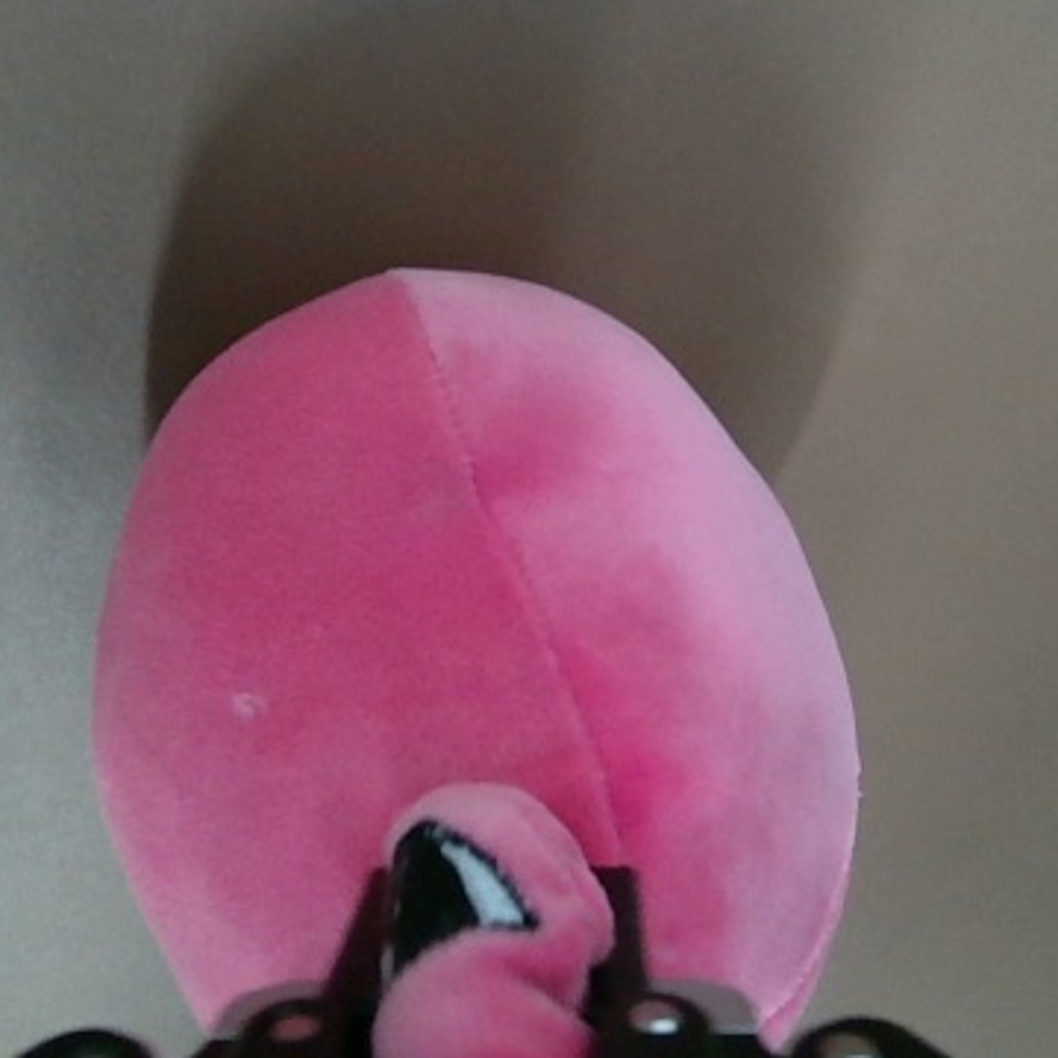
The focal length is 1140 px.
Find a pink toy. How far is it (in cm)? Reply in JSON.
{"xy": [462, 589], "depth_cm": 16.5}
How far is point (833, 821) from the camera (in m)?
0.185
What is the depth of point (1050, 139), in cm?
26.9
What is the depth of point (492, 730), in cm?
15.8
